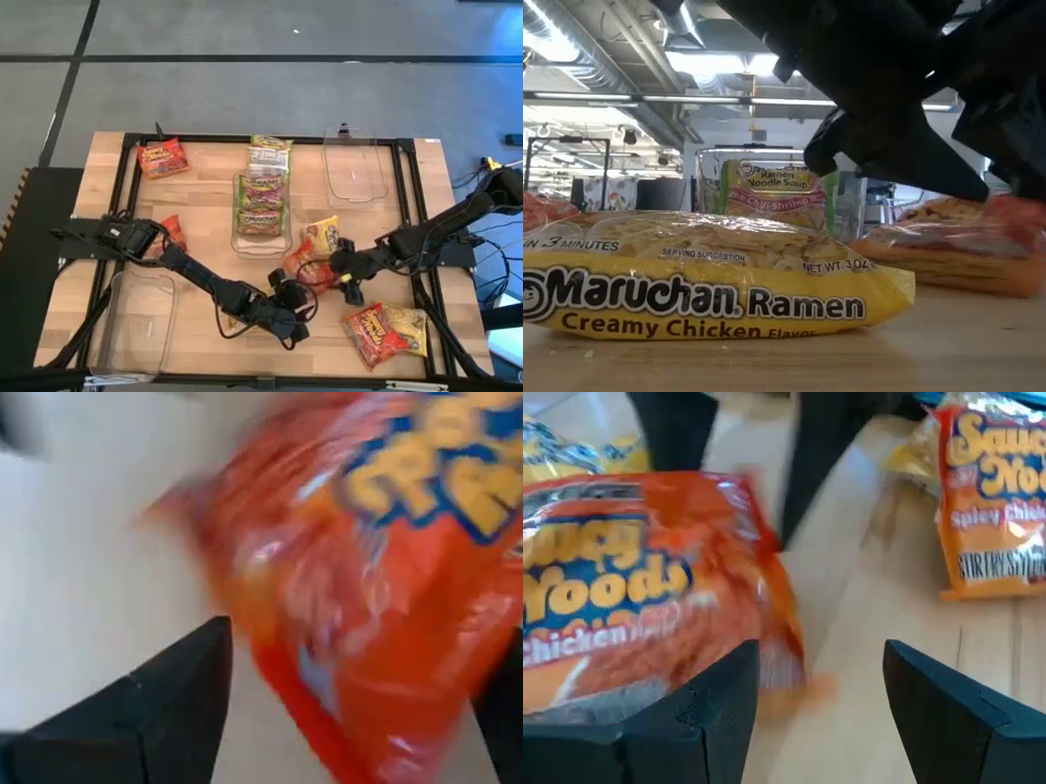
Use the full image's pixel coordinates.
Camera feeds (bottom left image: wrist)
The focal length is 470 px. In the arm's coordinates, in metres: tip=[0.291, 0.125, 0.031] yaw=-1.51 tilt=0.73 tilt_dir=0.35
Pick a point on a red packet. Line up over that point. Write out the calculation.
Red packet: pixel (411, 517)
Spot straight below the gripper: (339, 641)
Error right in the image ≈ 0.018 m
Error up in the image ≈ 0.020 m
Image right, in the arm's axes = (cos(yaw), sin(yaw)) = (cos(-1.51), sin(-1.51)) = (0.061, -0.998)
Image up, in the arm's axes = (-sin(yaw), cos(yaw)) = (0.998, 0.061)
Move = error right × image right + error up × image up = 0.018 × (0.061, -0.998) + 0.020 × (0.998, 0.061) = (0.021, -0.017) m
Goal = tip + move = (0.291, 0.125) + (0.021, -0.017) = (0.312, 0.108) m
Length of the move = √(0.021² + (-0.017)²) = 0.027 m
Lined up before moving (within 0.02 m)? 0.027 ≥ 0.02, so no
